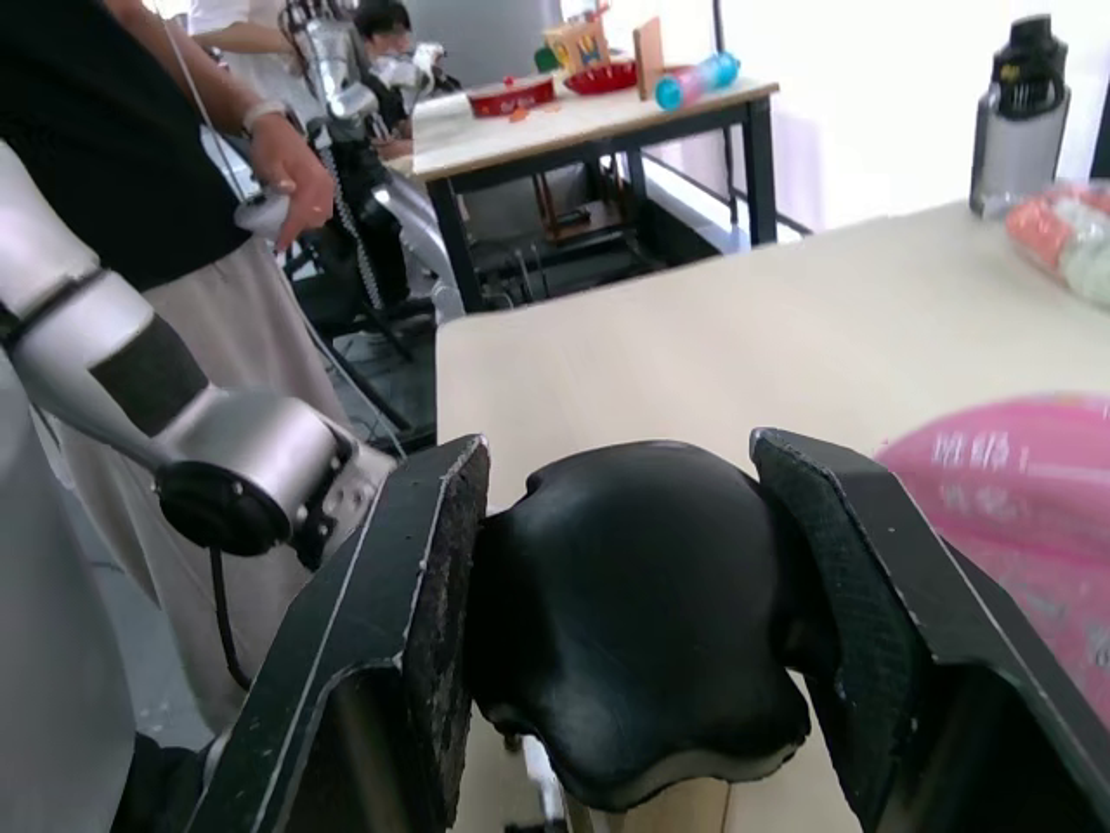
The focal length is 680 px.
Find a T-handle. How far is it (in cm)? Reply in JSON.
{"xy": [633, 630], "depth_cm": 7.0}
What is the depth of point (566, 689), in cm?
6.9
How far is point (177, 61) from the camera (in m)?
0.780
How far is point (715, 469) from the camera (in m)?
0.086
